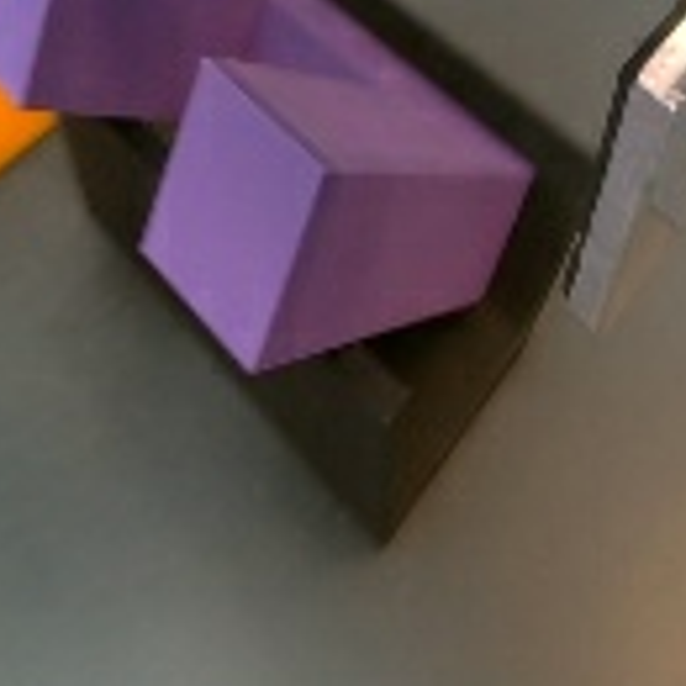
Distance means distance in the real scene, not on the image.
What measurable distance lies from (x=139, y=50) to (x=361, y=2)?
0.076 m

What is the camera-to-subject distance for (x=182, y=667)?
0.194 meters

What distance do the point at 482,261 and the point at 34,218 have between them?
5.29 inches

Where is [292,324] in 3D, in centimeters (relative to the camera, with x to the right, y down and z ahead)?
(-0.9, -0.3, 14.6)

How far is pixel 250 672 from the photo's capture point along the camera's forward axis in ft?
0.636

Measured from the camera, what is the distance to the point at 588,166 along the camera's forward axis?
20.6 centimetres

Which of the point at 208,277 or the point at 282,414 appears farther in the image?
the point at 282,414

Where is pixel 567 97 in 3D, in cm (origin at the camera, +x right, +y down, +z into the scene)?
(7.4, -6.1, 26.8)

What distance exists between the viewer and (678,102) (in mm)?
101

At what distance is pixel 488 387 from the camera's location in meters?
0.216

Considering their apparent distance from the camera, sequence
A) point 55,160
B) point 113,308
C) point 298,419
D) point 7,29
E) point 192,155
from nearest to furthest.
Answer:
point 192,155 → point 7,29 → point 298,419 → point 113,308 → point 55,160

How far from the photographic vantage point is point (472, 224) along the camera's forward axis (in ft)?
0.635

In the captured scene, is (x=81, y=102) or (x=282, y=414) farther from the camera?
(x=282, y=414)

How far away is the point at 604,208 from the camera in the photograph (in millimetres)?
119

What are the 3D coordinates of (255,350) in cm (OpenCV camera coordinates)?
(-1.5, 0.1, 14.2)

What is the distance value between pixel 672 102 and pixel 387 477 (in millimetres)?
97

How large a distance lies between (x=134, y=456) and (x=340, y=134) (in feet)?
0.329

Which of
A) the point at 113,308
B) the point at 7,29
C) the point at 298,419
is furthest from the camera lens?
the point at 113,308

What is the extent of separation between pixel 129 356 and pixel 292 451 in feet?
0.166

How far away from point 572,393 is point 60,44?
5.62 inches

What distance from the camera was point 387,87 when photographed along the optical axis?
0.200m

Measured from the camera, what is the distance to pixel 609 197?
0.117 m

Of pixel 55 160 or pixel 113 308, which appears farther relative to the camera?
pixel 55 160
